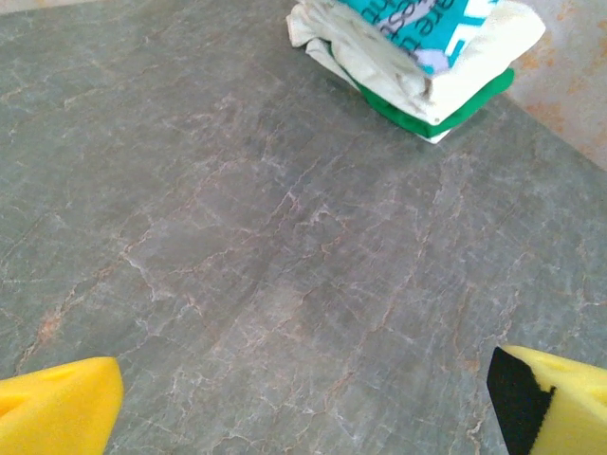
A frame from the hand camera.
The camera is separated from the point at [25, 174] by 28 cm.
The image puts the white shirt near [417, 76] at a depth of 35 cm.
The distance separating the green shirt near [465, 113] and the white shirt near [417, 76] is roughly 8 cm.
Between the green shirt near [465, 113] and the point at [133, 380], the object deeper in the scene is the green shirt near [465, 113].
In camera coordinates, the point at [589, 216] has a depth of 39 cm.
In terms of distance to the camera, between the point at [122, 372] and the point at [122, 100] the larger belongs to the point at [122, 100].
